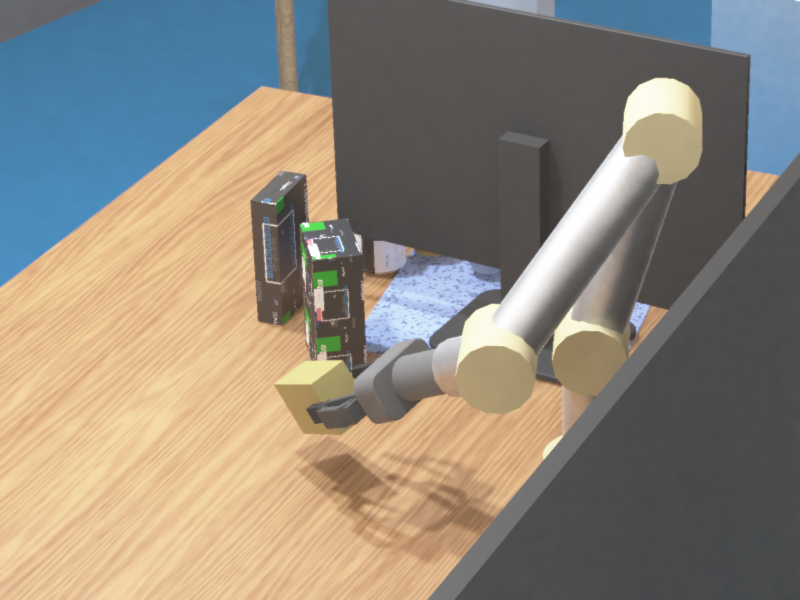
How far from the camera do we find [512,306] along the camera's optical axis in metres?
2.799

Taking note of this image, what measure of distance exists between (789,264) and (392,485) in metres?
0.531

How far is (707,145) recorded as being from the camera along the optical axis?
10.095ft

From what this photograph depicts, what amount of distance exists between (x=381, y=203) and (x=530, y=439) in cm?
40.7

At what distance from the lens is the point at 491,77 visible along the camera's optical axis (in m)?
3.194

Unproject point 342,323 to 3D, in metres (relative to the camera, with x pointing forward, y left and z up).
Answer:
(3.229, 0.069, -0.028)

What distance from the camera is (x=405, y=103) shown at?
327.7cm

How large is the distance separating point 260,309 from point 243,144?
0.542 meters

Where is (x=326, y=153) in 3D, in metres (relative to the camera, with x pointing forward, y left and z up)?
(3.843, 0.105, 0.209)

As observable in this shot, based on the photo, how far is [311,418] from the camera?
3.002 m

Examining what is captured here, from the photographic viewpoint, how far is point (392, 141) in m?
3.313

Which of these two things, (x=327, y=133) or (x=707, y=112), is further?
(x=327, y=133)

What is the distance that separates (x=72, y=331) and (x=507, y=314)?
79.7cm

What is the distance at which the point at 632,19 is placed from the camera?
19.882 ft

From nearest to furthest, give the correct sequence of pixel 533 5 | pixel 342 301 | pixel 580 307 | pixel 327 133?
pixel 580 307
pixel 342 301
pixel 327 133
pixel 533 5

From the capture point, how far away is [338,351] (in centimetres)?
324.6

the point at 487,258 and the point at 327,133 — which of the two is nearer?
the point at 487,258
